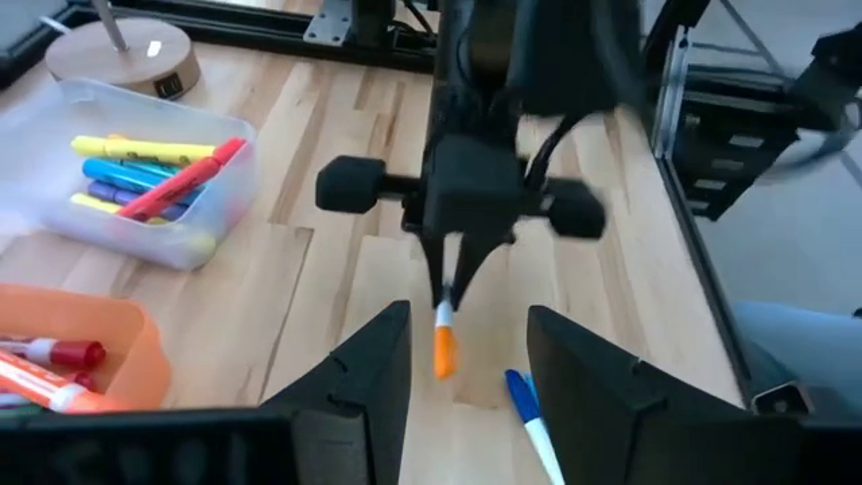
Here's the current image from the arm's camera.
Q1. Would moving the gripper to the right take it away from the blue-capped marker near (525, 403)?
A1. no

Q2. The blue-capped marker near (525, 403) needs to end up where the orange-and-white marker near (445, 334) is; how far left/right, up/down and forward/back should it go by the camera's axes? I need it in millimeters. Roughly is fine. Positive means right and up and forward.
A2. -58, 50, -5

